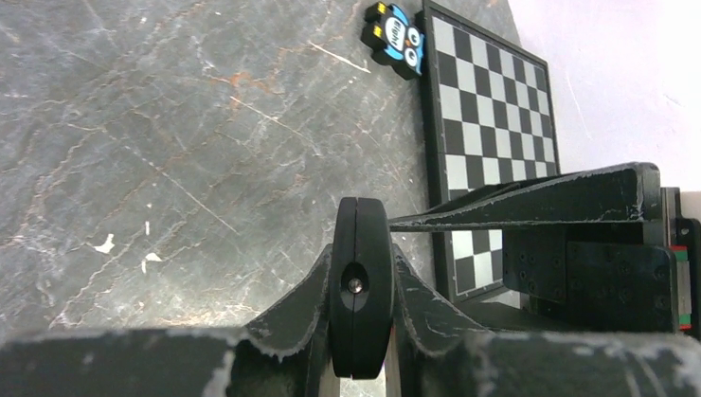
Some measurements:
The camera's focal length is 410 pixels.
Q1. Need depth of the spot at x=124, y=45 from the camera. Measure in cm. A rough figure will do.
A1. 24

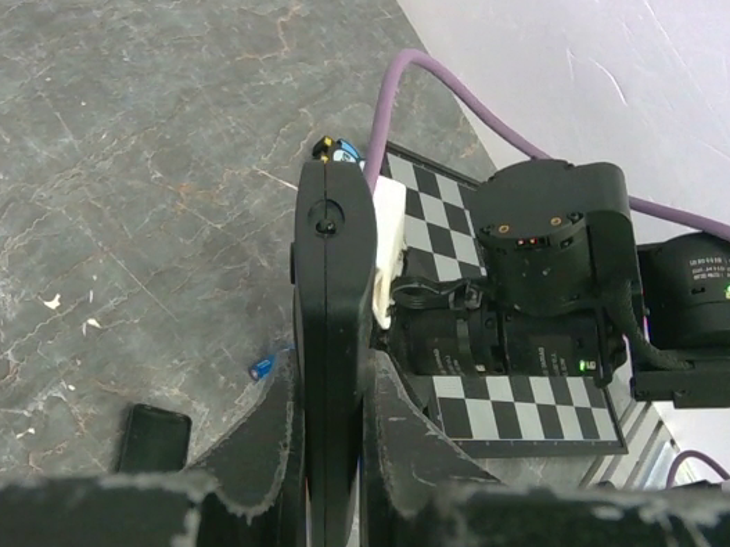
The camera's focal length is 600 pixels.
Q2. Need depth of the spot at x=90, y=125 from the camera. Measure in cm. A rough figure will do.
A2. 41

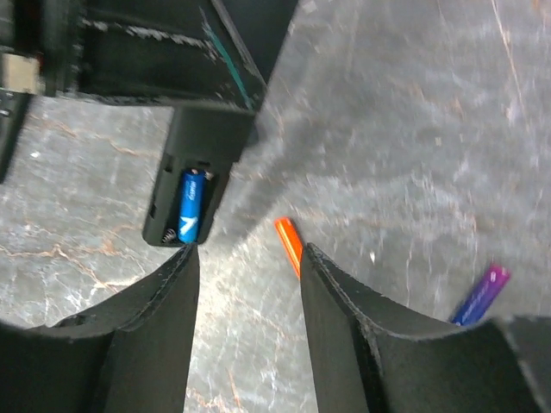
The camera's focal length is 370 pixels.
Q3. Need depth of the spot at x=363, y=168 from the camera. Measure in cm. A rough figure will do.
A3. 23

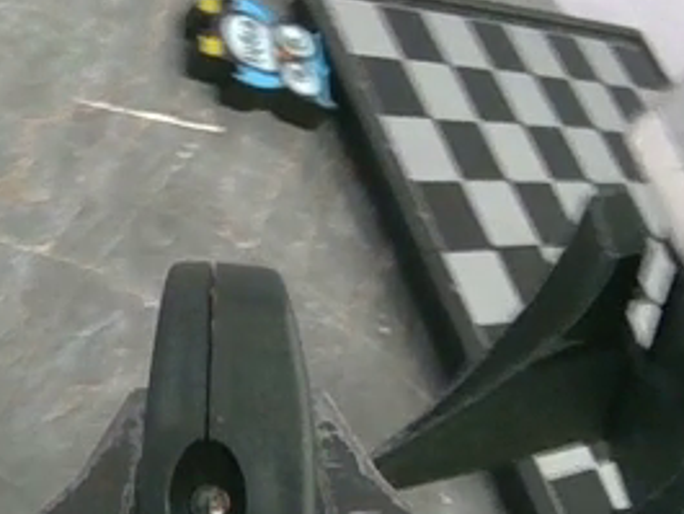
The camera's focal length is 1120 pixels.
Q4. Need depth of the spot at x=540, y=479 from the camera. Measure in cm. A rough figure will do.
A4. 46

